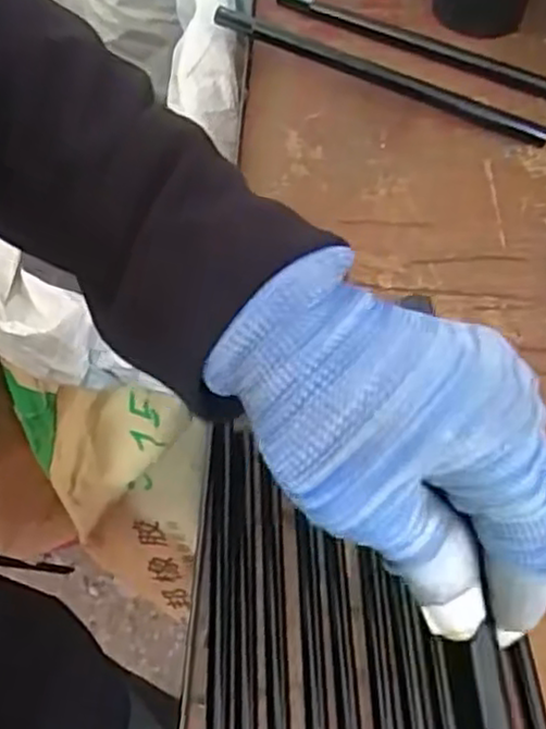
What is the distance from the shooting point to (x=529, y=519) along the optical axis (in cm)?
20.2

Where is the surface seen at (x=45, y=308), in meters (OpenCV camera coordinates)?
(-0.147, -0.036, 0.477)

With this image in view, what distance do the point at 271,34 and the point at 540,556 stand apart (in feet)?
1.305

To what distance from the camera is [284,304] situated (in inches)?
8.28

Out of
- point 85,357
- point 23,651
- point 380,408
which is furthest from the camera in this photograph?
point 85,357

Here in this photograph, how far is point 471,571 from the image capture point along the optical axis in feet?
0.713

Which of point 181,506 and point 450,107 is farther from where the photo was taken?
point 181,506

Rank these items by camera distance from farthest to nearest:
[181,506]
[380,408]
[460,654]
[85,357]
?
[181,506], [85,357], [460,654], [380,408]

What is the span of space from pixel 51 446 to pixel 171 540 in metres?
0.153

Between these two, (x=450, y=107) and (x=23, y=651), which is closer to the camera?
(x=23, y=651)

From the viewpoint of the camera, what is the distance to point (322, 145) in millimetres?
467

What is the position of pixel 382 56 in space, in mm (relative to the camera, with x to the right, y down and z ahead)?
(74, -209, 504)

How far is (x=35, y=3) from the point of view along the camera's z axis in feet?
0.829

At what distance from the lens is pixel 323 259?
8.52 inches

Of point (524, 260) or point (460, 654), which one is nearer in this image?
point (460, 654)

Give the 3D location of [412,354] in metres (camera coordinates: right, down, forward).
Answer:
(0.037, -0.003, 0.203)

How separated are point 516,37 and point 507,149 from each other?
0.370 feet

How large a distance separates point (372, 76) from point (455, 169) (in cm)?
8.9

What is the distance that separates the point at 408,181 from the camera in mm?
451

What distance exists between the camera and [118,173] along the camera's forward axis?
23.7 centimetres

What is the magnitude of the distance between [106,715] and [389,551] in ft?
0.899

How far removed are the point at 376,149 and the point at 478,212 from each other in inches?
2.92

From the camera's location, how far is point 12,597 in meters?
0.455
